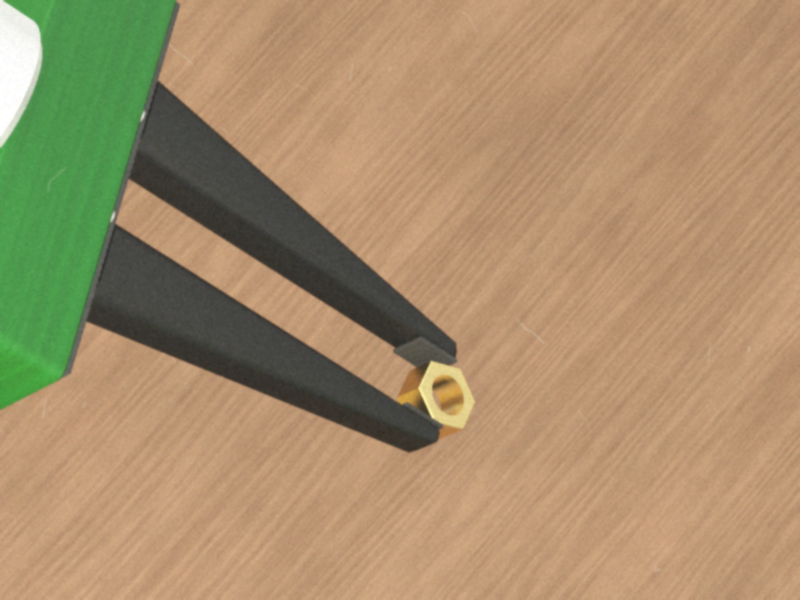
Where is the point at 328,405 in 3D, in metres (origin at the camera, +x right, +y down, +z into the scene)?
(-0.020, 0.030, 0.785)

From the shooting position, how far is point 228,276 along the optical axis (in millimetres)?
1018

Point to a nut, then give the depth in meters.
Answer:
(446, 390), 0.823 meters

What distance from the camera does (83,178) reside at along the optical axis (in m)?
0.731

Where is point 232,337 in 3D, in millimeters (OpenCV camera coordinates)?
(-46, 10, 761)

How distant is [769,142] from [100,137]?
14.35 inches

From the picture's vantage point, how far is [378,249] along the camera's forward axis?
3.349 ft

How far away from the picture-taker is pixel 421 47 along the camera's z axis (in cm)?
104.5

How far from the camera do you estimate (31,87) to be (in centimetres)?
71.9

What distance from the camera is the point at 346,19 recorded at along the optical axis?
3.443 feet

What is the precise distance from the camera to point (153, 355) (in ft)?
3.312

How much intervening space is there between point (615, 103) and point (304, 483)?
186 mm

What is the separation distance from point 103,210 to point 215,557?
27.9 centimetres

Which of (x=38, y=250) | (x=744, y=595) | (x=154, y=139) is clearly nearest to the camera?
(x=38, y=250)

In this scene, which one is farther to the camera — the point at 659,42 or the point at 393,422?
the point at 659,42

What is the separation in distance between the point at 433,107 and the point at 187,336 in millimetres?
305

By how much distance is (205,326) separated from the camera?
755mm
